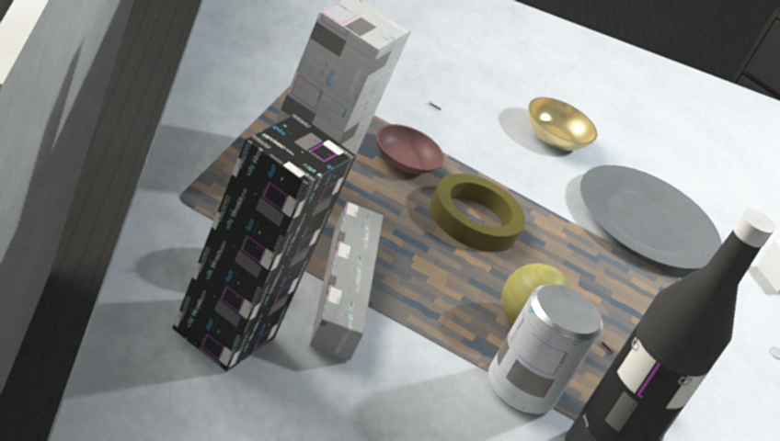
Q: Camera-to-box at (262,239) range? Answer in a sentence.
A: Relative to the camera, the box at (262,239) sits at a depth of 1.17 meters.
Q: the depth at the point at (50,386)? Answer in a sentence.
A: Measured from the camera, the point at (50,386) is 2.24 meters away.
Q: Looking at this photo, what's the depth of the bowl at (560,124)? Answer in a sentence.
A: The camera sees the bowl at (560,124) at a depth of 1.82 meters.
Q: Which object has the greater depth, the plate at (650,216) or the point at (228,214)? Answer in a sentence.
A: Seen from the camera, of the plate at (650,216) and the point at (228,214) the further one is the plate at (650,216).
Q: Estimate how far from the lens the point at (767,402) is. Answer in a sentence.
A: The point at (767,402) appears at a camera distance of 1.52 meters.
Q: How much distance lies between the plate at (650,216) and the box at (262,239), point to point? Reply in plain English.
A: Straight-line distance, the plate at (650,216) to the box at (262,239): 0.70 meters.
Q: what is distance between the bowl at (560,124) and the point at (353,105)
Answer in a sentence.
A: The real-world distance between the bowl at (560,124) and the point at (353,105) is approximately 0.48 meters.
